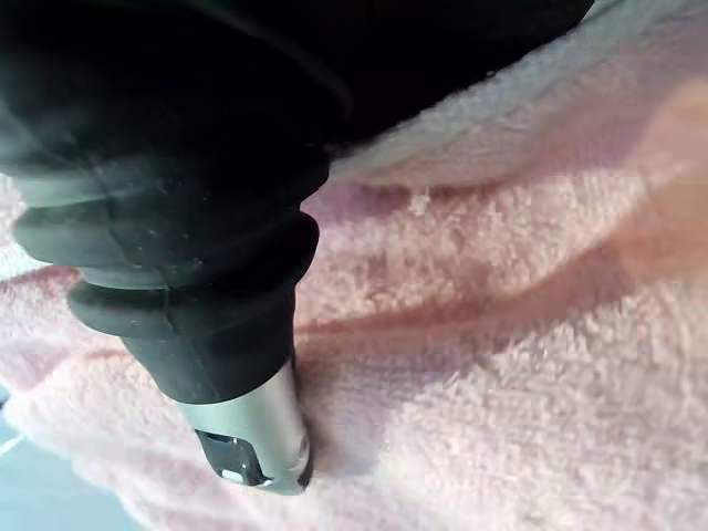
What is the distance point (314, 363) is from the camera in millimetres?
90

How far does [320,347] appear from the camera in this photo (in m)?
0.09

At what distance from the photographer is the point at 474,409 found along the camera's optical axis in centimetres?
7.5

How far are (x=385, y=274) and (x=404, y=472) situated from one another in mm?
52

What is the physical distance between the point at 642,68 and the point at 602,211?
3.1 centimetres

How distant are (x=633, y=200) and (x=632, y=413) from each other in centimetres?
4.7

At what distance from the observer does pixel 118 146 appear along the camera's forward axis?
4.5 centimetres

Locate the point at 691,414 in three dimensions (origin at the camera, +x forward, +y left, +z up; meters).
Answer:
(0.068, -0.073, -0.029)

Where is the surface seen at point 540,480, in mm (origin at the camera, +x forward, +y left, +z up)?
(73, -43, -45)

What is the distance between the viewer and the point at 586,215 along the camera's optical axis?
0.257 feet

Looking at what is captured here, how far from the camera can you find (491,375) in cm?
7.5

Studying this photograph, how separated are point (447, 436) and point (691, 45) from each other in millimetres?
101

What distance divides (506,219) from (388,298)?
3.4 cm

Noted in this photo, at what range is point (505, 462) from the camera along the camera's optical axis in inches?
2.94

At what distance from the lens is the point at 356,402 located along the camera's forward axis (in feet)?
0.28

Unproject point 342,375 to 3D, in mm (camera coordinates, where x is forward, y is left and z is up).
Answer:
(87, 0, -26)

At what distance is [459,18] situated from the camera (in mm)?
66

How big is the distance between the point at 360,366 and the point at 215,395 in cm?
3.5
